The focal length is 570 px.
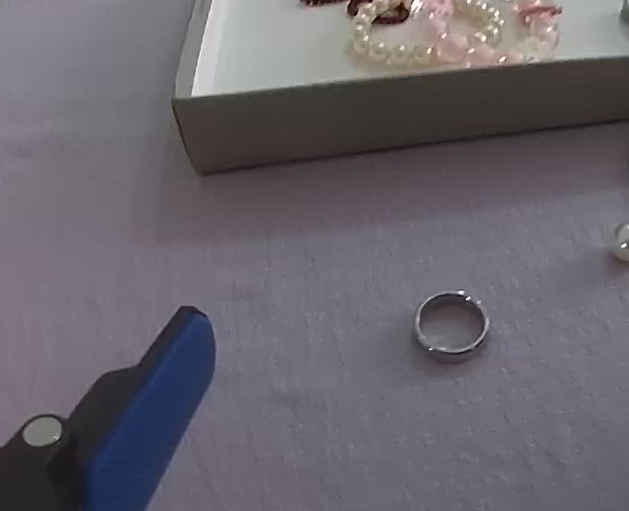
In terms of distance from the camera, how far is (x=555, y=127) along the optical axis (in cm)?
20.3

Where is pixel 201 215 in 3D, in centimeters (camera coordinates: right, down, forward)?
(-4.1, -1.3, 19.9)

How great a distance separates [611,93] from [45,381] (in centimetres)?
22.5

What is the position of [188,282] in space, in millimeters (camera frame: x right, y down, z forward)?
(-41, 9, 182)

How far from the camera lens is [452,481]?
132 mm

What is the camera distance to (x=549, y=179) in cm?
18.9

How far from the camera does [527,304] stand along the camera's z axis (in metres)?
0.160

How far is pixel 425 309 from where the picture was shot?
162mm

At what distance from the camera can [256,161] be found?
20.7cm

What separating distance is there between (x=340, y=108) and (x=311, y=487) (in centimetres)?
12.1

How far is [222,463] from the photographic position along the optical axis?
0.144 m

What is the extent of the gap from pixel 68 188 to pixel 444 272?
0.153m

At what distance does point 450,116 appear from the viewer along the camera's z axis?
194mm

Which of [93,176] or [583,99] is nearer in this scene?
[583,99]

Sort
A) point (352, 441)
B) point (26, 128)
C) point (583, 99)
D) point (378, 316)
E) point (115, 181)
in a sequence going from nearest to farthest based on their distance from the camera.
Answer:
point (352, 441)
point (378, 316)
point (583, 99)
point (115, 181)
point (26, 128)

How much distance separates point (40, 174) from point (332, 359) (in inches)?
6.08

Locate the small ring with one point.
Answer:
(453,327)

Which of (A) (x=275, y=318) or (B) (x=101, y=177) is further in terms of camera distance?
(B) (x=101, y=177)
